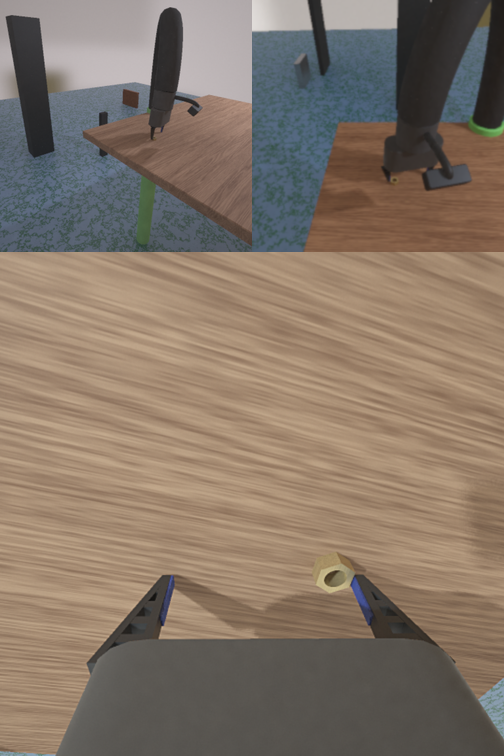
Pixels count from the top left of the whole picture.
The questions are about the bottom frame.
Calculate the distance from pixel [444, 649] to the nut located at [334, 578]. Round it. Use a full sentence.

Taking depth into account, pixel [444, 649] and the nut located at [334, 578] are 0.10 metres apart.

Tell me if pixel [500, 614] is nearer to the camera than 0.5 metres. Return a boolean.

true

How much farther into the scene does pixel [495, 673] lie than pixel [350, 594]? Round it. Use a full sentence.

Pixel [495, 673] sits deeper in the scene than pixel [350, 594], by 0.05 metres.

